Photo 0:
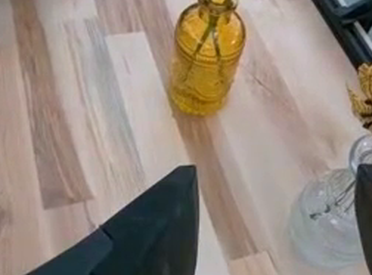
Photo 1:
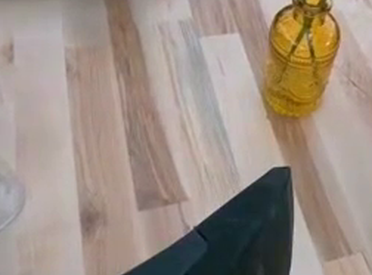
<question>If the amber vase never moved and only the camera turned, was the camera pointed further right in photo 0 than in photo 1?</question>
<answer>yes</answer>
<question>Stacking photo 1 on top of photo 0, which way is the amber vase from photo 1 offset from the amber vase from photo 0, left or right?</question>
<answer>right</answer>
